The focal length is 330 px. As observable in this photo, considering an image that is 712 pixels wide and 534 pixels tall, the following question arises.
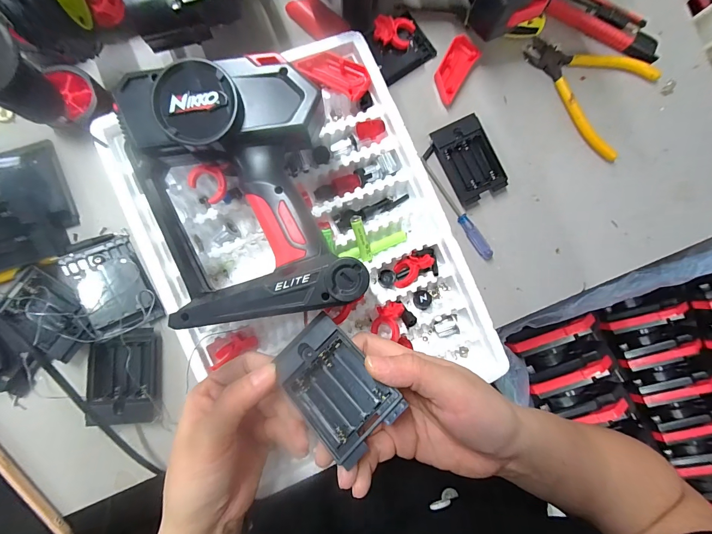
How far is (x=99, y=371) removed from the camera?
29.3 cm

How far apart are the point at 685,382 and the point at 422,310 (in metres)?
0.691

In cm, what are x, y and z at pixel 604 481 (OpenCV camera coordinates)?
(18.1, 15.6, 23.9)

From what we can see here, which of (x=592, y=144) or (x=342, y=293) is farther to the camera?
(x=592, y=144)

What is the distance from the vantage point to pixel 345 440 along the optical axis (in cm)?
19.7

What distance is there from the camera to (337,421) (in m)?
0.204

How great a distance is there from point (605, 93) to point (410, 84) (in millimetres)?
223

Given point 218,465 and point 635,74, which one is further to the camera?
point 635,74

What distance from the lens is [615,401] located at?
0.530 m

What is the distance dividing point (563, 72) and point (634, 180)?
143 mm

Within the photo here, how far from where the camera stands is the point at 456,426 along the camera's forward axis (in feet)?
0.647

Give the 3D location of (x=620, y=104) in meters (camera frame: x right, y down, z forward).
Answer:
(0.300, -0.185, 0.372)

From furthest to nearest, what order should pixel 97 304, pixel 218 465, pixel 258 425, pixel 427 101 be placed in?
pixel 427 101, pixel 97 304, pixel 258 425, pixel 218 465

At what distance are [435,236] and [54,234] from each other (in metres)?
0.344

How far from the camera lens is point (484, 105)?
1.170ft

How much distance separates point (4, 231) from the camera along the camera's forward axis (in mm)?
280

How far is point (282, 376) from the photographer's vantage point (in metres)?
0.215

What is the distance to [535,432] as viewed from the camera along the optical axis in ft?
0.694

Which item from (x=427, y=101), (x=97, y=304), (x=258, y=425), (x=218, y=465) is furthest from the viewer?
(x=427, y=101)

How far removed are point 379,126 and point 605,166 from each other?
10.34 inches

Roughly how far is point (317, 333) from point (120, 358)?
209 mm

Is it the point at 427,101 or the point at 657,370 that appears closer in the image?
the point at 427,101

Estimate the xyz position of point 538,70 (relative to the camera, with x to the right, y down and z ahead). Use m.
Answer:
(0.199, -0.215, 0.357)
